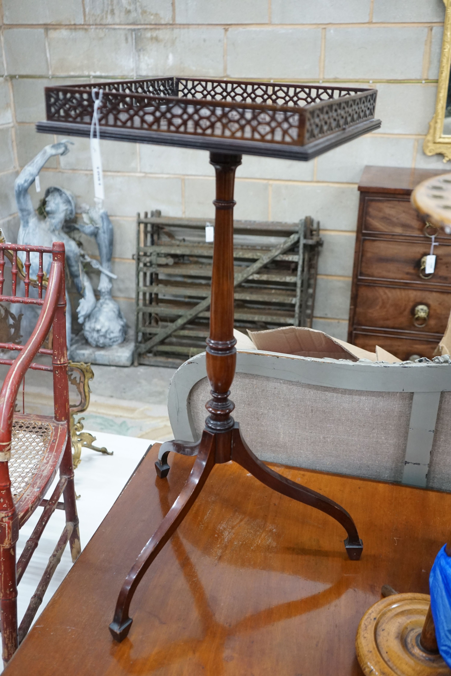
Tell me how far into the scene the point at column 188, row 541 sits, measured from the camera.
1264 mm or so.
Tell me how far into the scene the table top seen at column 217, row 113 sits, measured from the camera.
1060 mm or so.
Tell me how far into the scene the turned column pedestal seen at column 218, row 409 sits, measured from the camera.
1212 mm or so.
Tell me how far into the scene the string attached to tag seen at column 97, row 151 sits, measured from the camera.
1070 mm or so.
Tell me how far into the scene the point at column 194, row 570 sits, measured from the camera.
1211 mm or so.
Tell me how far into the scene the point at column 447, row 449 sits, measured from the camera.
1291 mm or so.
